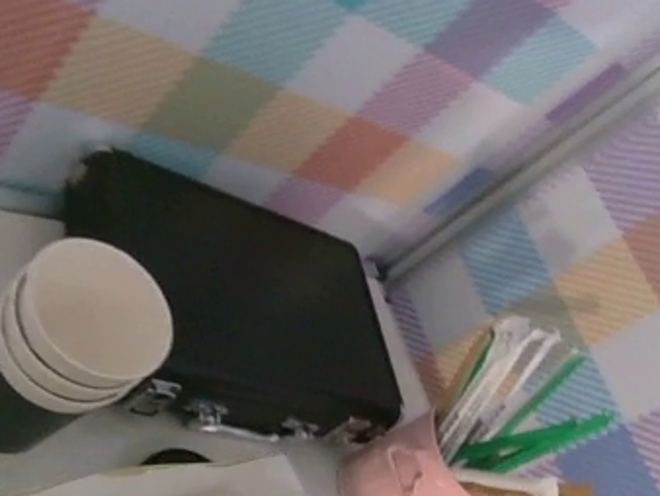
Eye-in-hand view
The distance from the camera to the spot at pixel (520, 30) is 69.7 centimetres.
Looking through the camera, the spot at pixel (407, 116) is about 74.7 centimetres away.
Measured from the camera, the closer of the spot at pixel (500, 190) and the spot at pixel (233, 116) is the spot at pixel (233, 116).
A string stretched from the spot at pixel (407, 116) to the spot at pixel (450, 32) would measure 10.2 centimetres.
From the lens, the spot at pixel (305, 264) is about 71.0 centimetres away.
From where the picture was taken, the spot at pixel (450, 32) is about 66.7 centimetres away.
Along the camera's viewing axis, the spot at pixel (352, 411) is 64.6 centimetres out.
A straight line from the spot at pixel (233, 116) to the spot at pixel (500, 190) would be 35.9 centimetres long.
